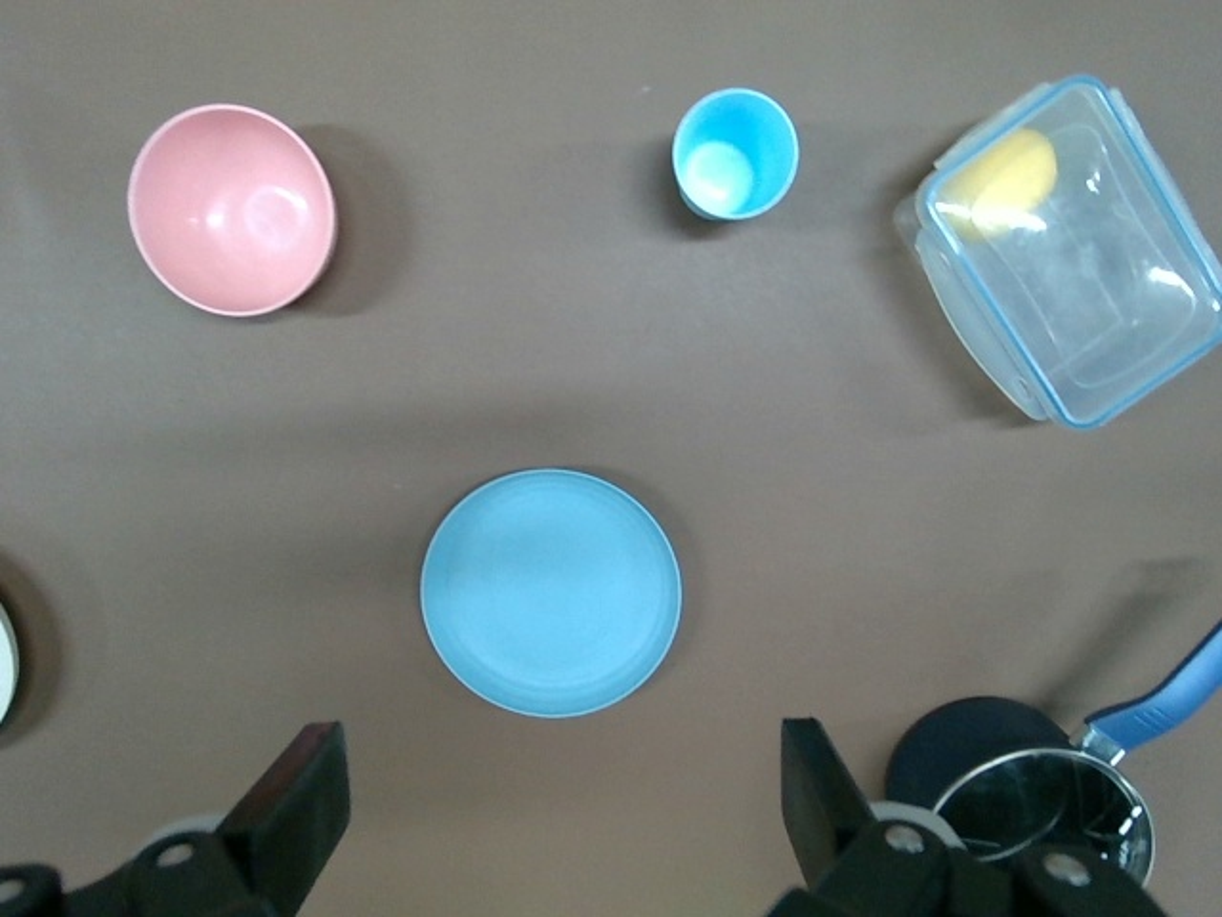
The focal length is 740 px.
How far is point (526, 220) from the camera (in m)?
0.54
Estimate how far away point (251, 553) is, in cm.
58.4
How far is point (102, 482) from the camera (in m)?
0.57
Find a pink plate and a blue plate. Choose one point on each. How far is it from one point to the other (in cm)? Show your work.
Pink plate: at (231, 205), depth ≈ 52.3 cm
Blue plate: at (548, 583), depth ≈ 58.6 cm
Difference in the image plane ≈ 35.6 cm
Depth difference = 58.6 − 52.3 = 6.3 cm
Total distance = √(difference in the image plane² + depth difference²) = √(35.6² + 6.3²) = 36.2 cm
